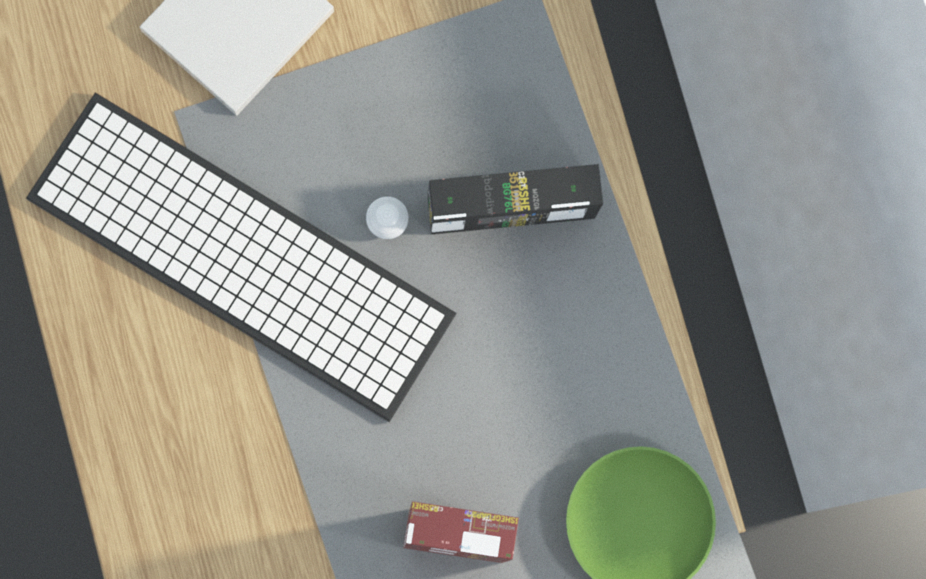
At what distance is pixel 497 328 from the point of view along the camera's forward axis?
2285 millimetres

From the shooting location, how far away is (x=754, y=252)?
302.5 centimetres

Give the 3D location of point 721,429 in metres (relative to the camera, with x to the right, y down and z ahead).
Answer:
(0.365, 0.197, 3.159)

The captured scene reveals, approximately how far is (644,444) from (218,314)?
17.80 inches

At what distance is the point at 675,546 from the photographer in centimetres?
225.5

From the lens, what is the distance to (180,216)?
2.272 meters

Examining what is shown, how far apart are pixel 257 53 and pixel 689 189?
1060mm

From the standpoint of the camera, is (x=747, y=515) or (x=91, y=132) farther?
(x=747, y=515)

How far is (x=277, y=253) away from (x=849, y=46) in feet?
2.041

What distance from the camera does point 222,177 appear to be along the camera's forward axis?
228.2 centimetres

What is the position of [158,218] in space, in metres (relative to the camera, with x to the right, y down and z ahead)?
(-0.308, -0.072, 2.271)

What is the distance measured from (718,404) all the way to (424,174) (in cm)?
98.8

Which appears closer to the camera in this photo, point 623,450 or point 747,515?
point 623,450

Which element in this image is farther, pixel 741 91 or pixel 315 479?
pixel 741 91

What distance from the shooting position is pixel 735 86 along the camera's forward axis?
2.872 meters

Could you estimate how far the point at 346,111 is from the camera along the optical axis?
7.582 ft

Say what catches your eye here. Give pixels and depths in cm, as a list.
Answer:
- box [461, 533]: 208.0 cm

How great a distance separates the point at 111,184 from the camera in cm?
227.4
